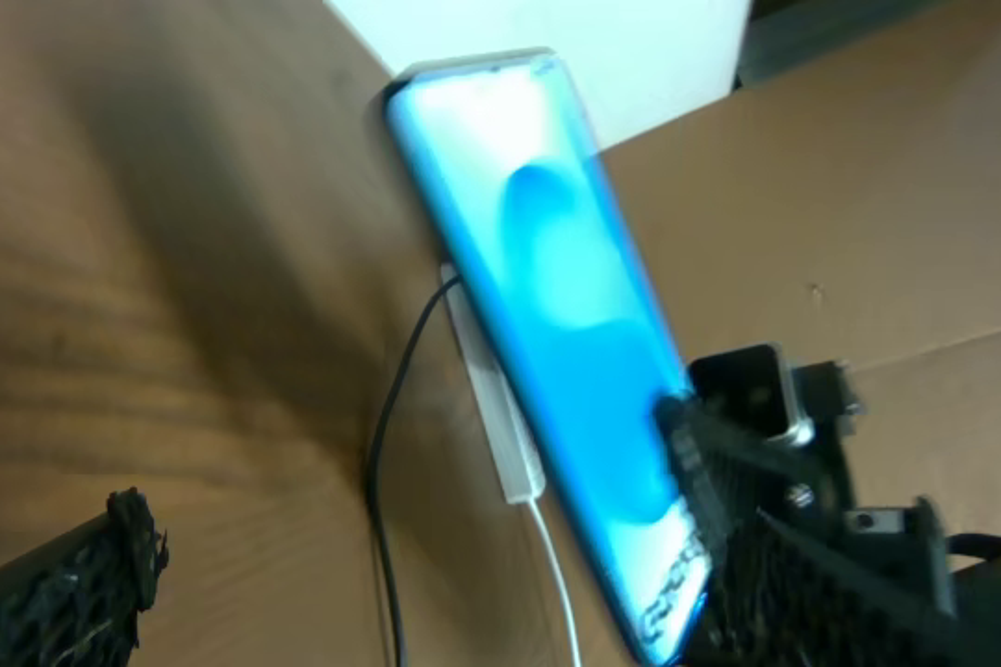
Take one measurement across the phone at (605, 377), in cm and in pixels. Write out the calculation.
Physical span: about 16.1 cm
Opposite edges: (460, 64), (704, 590)
Apparent span = sqrt((704 - 460)^2 + (590 - 64)^2) = 580 px
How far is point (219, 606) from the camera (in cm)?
18.6
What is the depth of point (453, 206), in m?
0.129
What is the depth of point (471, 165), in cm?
13.6
